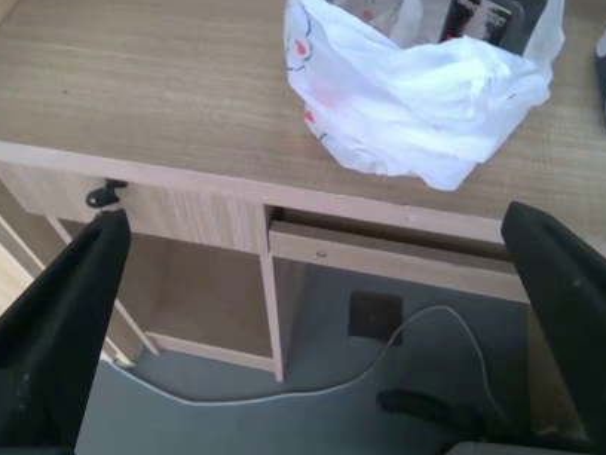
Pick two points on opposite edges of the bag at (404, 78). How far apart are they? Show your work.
Real size ≈ 17.8 cm
Endpoints: (288, 78), (551, 78)
Size in pixels = 551 − 288 = 263 px
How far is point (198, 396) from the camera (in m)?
1.015
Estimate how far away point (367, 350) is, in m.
1.049
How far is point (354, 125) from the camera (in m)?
0.346
